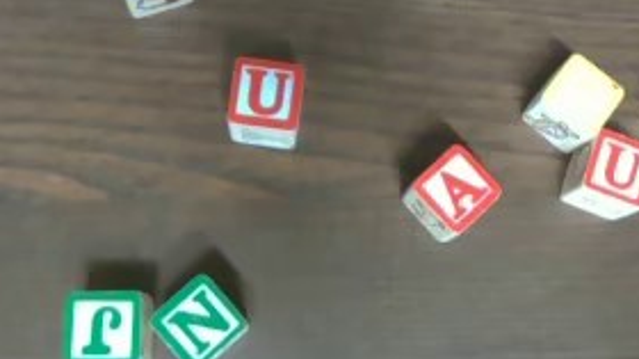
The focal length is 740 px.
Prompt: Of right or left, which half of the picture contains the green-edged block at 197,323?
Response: Left

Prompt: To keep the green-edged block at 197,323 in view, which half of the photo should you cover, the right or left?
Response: Right

